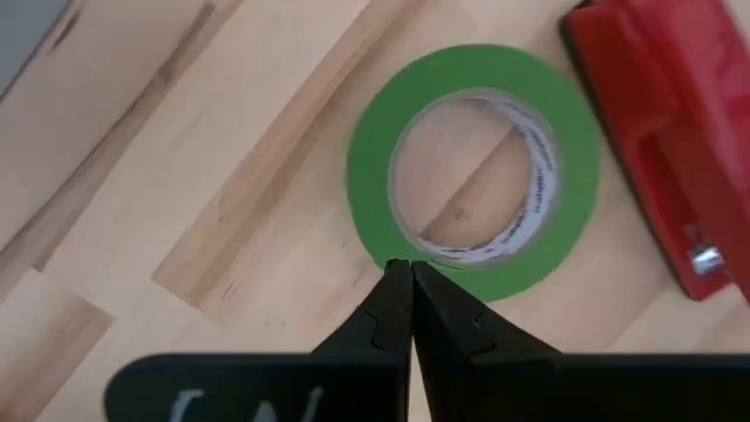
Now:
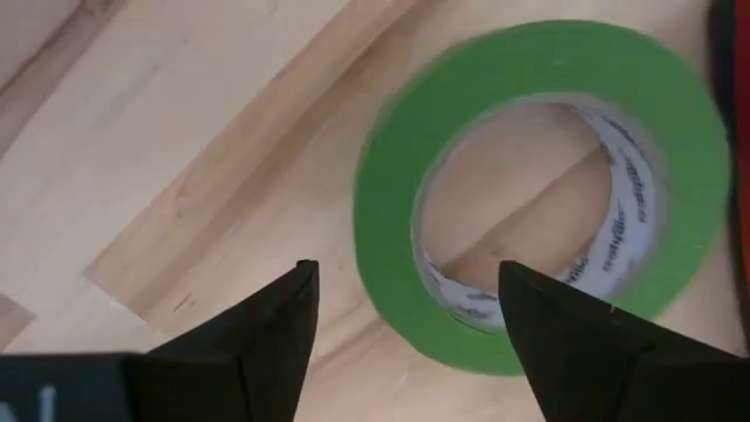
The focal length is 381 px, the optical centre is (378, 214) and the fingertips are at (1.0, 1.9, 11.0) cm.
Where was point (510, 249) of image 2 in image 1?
[468, 211]
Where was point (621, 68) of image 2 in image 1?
[502, 69]
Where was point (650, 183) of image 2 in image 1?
[546, 141]
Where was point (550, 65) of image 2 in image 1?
[458, 72]
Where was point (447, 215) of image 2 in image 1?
[416, 192]
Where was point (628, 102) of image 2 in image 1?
[513, 89]
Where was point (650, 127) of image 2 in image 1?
[532, 103]
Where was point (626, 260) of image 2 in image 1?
[546, 201]
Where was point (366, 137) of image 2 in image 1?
[348, 144]
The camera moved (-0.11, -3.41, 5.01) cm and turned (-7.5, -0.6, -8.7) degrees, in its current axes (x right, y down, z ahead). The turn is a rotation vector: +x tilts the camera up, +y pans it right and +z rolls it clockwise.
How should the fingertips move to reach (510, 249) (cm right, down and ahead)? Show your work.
In image 1: (468, 211)
Lens distortion: small
Without the rotation = (468, 211) rotated by (7.5, 0.6, 8.7) degrees = (476, 175)
Disparity in y = 175 − 249 = -74 px
Pixels from centre = 175 − 214 = -39 px
Depth = (focal length × move down − pixels from centre × move ahead) ÷ disparity = (381 × (-3.41) − (-39) × 5.01) ÷ (-74) = (-1299.21 − (-195.39)) ÷ (-74) = -1103.82 ÷ (-74) = 14.9 cm
Right of the camera = (x − centre x) × depth ÷ focal length = (510 − 378) × 14.9 ÷ 381 = 5.2 cm
Down from the camera = (y − centre y) × depth ÷ focal length = (249 − 214) × 14.9 ÷ 381 = 1.4 cm
Offset = (right, down, depth) − fingertips = (5.2, 1.4, 14.9) − (1.0, 1.9, 11.0) = (4.2, -0.5, 3.9) cm
Between the fingers? no
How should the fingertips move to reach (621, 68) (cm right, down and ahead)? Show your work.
In image 1: (502, 69)
Lens distortion: small
Without the rotation = (502, 69) rotated by (7.5, 0.6, 8.7) degrees = (540, 31)
Disparity in x = 540 − 621 = -81 px
Pixels from centre = 540 − 378 = 162 px
Depth = (focal length × move right − pixels from centre × move ahead) ÷ disparity = (381 × (-0.11) − 162 × 5.01) ÷ (-81) = (-41.91 − 811.62) ÷ (-81) = -853.53 ÷ (-81) = 10.5 cm
Right of the camera = (x − centre x) × depth ÷ focal length = (621 − 378) × 10.5 ÷ 381 = 6.7 cm
Down from the camera = (y − centre y) × depth ÷ focal length = (68 − 214) × 10.5 ÷ 381 = -4.0 cm
Offset = (right, down, depth) − fingertips = (6.7, -4.0, 10.5) − (1.0, 1.9, 11.0) = (5.7, -5.9, -0.5) cm
Between the fingers? no
